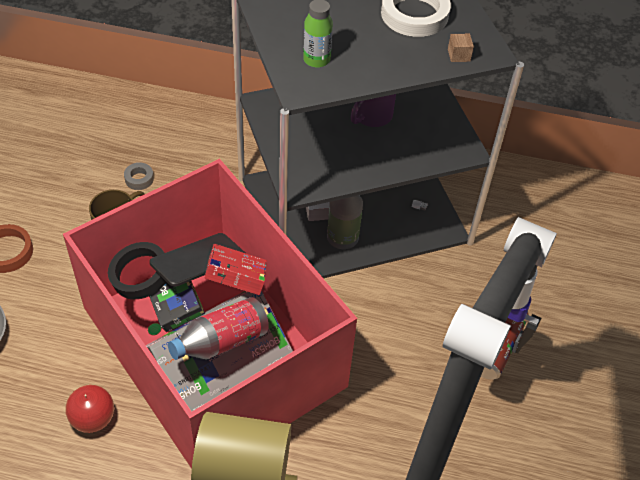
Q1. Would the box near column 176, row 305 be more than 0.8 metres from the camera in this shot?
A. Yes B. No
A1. A

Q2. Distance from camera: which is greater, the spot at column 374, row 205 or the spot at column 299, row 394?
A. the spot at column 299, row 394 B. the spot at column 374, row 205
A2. B

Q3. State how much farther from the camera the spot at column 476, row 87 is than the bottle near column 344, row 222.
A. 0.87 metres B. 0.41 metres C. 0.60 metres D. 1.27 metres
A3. D

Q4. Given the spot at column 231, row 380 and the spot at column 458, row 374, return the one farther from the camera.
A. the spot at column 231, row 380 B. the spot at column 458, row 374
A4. A

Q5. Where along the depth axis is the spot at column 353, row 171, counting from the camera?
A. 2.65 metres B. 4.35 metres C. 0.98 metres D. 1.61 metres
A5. D

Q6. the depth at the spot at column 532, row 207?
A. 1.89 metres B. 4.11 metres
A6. A

